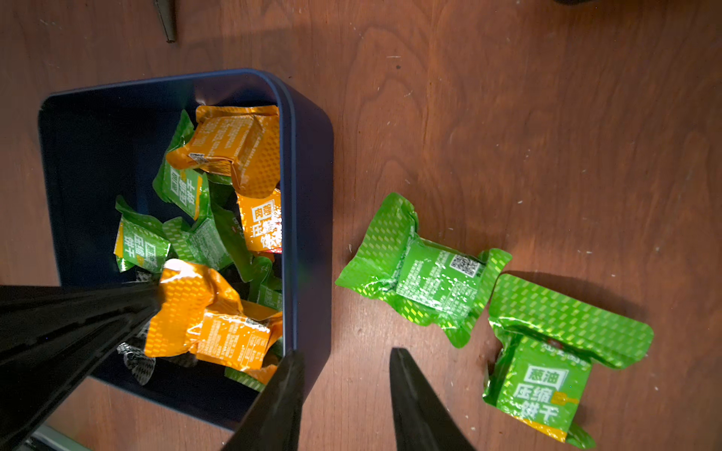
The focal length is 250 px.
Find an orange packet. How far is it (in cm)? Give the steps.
Pixel: (207, 323)
Edges: (208, 361), (227, 282)
Size in the image = sqrt((227 - 208)**2 + (361 - 282)**2) = 81 px
Physical size ~ 5.1 cm
Distance = focal length * physical size / size in the image = 250 * 5.1 / 81 = 15.7 cm
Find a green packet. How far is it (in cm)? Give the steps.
Pixel: (434, 284)
Edges: (364, 237), (486, 302)
Size in the image = sqrt((486 - 364)**2 + (302 - 237)**2) = 138 px
Physical size ~ 7.8 cm
Distance = focal length * physical size / size in the image = 250 * 7.8 / 138 = 14.1 cm
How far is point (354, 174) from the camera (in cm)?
16.4
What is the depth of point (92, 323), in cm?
13.9
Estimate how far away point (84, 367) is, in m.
0.140
